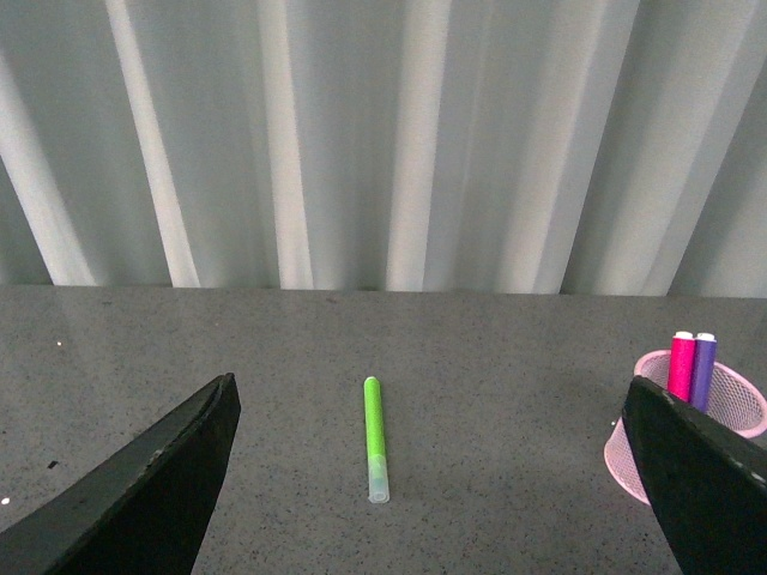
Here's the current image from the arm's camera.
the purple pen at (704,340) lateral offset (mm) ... right by 238
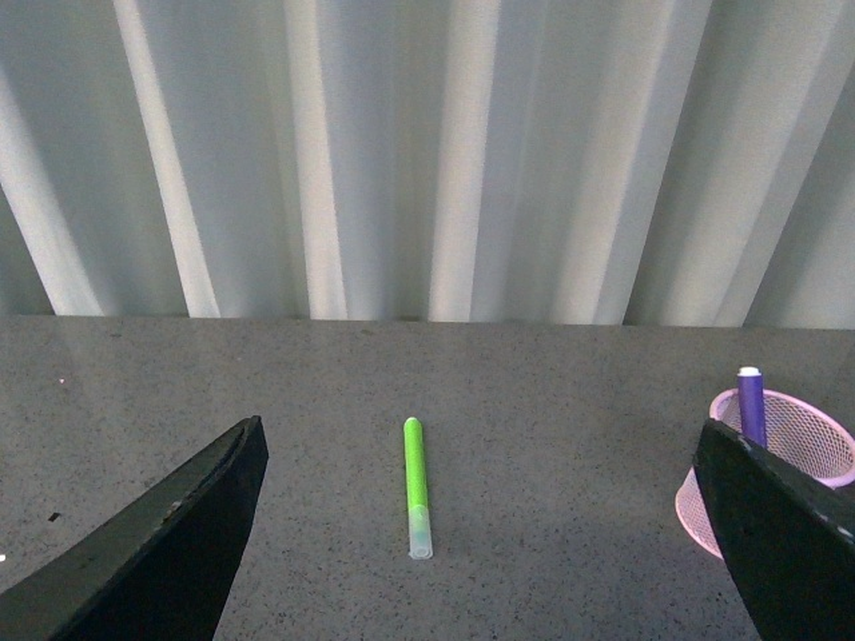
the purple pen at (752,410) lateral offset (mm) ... right by 229
